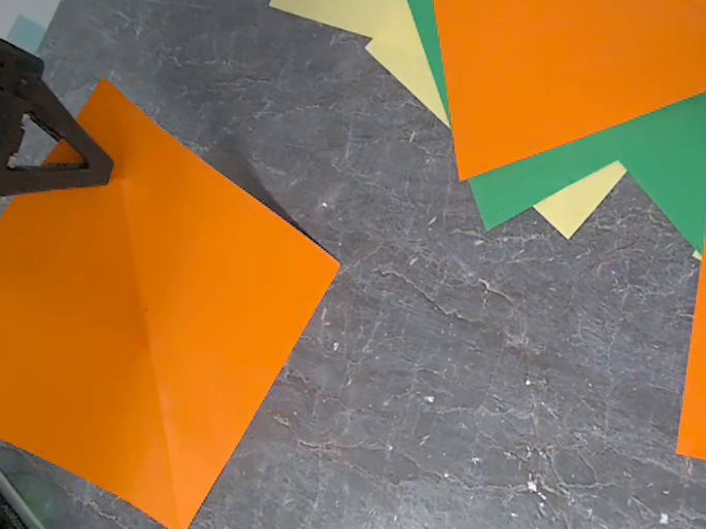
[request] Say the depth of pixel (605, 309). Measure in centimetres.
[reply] 33.1
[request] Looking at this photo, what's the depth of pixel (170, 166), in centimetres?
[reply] 43.3
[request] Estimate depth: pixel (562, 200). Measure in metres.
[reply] 0.357
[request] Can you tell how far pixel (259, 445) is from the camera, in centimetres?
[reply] 43.5
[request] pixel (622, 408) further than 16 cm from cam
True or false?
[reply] true
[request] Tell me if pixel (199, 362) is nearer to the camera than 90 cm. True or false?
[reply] true
